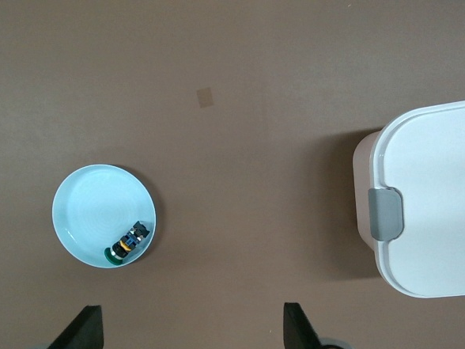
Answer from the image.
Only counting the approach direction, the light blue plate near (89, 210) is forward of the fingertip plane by 382 mm.
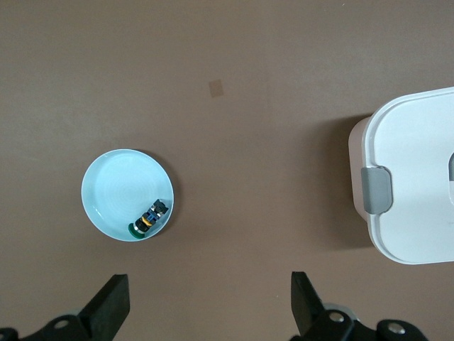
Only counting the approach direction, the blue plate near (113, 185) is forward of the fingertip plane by 385 mm.
